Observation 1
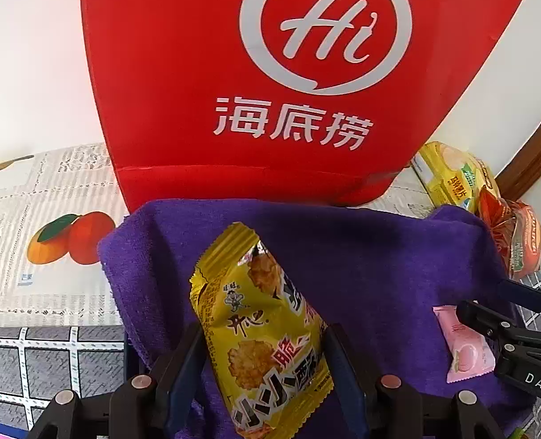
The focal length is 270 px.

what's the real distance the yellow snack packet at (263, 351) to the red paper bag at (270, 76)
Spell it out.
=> one hundred twenty-five millimetres
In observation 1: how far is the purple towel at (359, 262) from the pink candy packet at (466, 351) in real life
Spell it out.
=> one hundred twenty millimetres
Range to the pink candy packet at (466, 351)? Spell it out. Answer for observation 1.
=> one hundred fifty-eight millimetres
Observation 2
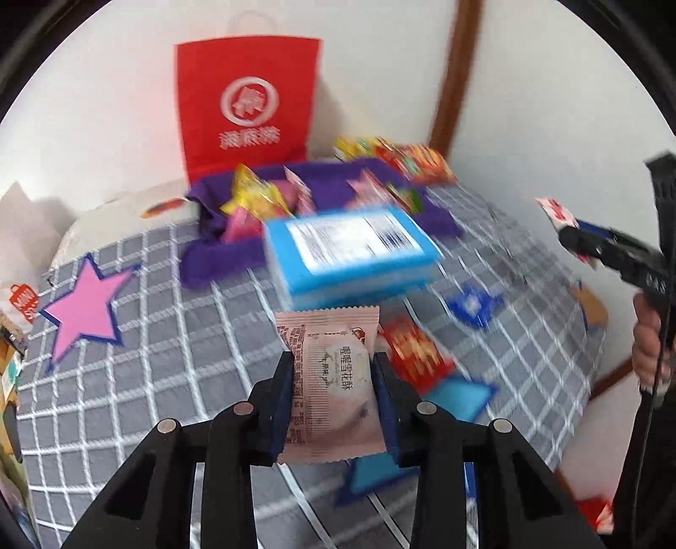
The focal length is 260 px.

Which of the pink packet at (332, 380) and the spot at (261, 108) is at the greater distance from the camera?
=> the spot at (261, 108)
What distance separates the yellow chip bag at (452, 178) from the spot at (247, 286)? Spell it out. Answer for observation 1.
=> three hundred three millimetres
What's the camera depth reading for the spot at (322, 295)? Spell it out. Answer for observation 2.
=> two hundred fourteen millimetres
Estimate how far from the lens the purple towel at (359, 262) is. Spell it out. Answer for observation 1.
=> two hundred millimetres
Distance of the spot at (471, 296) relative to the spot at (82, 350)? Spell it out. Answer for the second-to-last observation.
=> three hundred thirty millimetres
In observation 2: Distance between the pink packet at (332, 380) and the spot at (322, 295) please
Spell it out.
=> one hundred fifteen millimetres
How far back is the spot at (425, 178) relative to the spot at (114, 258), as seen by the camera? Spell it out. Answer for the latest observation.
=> two hundred fourteen millimetres
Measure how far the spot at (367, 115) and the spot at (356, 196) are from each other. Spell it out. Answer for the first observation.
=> eighty-nine millimetres
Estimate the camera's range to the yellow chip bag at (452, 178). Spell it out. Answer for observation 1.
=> two hundred seventy-five millimetres
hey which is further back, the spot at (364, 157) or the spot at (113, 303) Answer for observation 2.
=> the spot at (364, 157)
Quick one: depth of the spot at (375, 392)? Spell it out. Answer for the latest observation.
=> one hundred three millimetres
